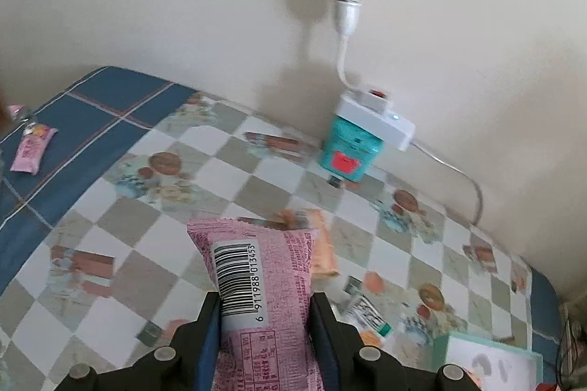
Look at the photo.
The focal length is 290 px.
Width of the white barcode label at (237, 259) please. (in centimetres) Number only.
Answer:
1.8
How far apart, point to point, are the white barcode label at (237, 259) and the pink snack pack at (35, 137)? (in centimetres) Number only.
Answer:
43.2
For this image, determine the depth of the pink snack pack at (35, 137). (in centimetres) Number only.
Answer:
32.4
